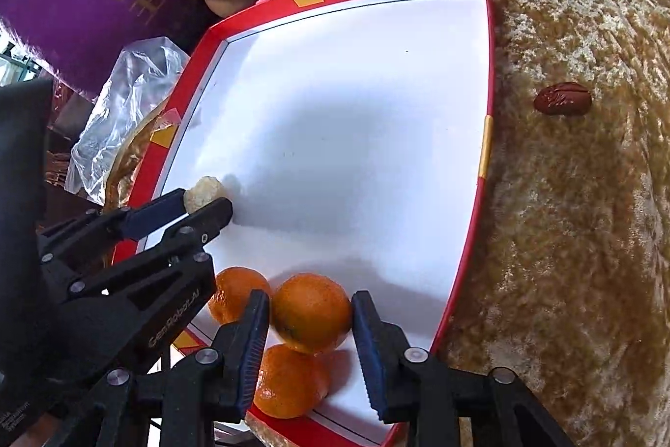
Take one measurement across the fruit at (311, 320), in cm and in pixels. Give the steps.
Actual size ≈ 3.1 cm
Endpoints: (311, 273), (311, 353)
Apparent size = 353 - 273 = 80 px
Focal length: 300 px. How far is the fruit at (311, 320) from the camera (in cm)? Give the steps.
Depth = focal length × actual size / apparent size = 300 × 3.1 / 80 = 11.6 cm
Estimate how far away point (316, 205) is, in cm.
16.5
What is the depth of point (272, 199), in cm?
18.4
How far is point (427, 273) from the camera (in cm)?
12.4
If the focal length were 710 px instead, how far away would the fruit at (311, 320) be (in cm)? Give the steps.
Depth = focal length × actual size / apparent size = 710 × 3.1 / 80 = 27.5 cm
